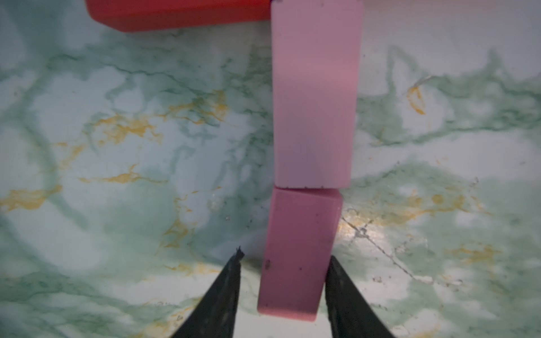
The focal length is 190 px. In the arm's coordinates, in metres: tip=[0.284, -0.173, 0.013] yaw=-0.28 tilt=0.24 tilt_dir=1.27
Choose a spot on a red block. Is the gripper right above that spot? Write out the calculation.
Red block: pixel (176, 13)
Where the gripper would land: (279, 266)
Error right in the picture ≈ -0.035 m
Error up in the picture ≈ 0.101 m
Picture right, in the arm's axes = (cos(yaw), sin(yaw)) = (cos(-0.28), sin(-0.28)) = (0.961, -0.276)
Picture up, in the arm's axes = (-sin(yaw), cos(yaw)) = (0.276, 0.961)
Move = error right × picture right + error up × picture up = -0.035 × (0.961, -0.276) + 0.101 × (0.276, 0.961) = (-0.006, 0.107) m
Target = tip + move = (0.284, -0.173) + (-0.006, 0.107) = (0.278, -0.066) m
Distance to move = √((-0.006)² + 0.107²) = 0.107 m
Lined up (within 0.02 m)? 0.107 ≥ 0.02, so no
